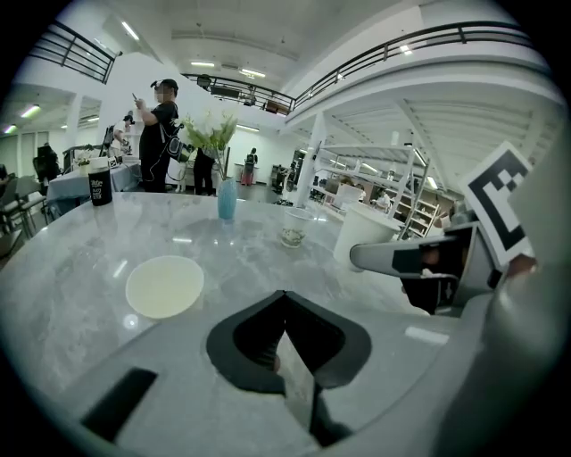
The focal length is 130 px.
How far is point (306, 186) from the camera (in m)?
2.946
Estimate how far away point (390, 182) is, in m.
1.275
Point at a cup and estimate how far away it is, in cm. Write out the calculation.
Position in the image: (296, 218)
Endpoints: (293, 247), (300, 209)
Apparent span = √((300 − 293)² + (247 − 209)²) = 39 px
True span ≈ 9.5 cm
Distance from the camera = focal length × true span / apparent span = 130 × 9.5 / 39 = 31.7 cm
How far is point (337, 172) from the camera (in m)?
2.260
